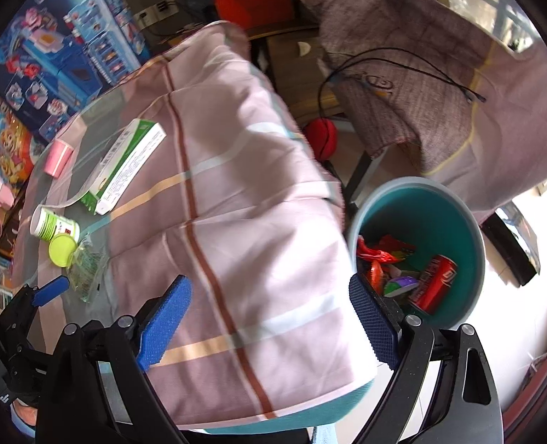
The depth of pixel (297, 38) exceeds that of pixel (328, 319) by 25.0 cm.
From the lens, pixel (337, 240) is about 20.1 cm away.
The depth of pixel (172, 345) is 17.7 cm.
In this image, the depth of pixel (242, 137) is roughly 22.9 cm.
